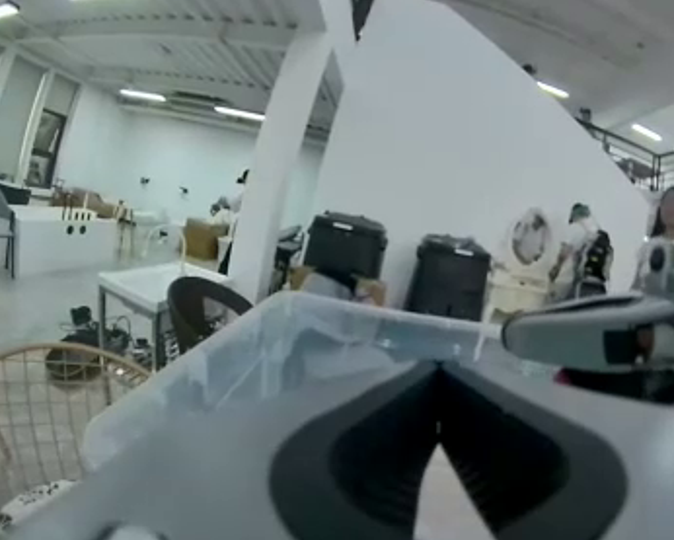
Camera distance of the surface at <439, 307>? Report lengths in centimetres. Roughly 213.3 centimetres from the viewpoint.
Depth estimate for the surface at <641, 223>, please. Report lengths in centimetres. The surface at <641, 223> sits about 238.3 centimetres away.
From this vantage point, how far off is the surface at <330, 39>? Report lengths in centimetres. Its depth is about 191.0 centimetres.
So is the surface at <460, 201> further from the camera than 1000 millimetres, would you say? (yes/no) Yes.
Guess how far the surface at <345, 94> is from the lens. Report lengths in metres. 2.712 metres or so.
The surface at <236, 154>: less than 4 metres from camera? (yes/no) No.
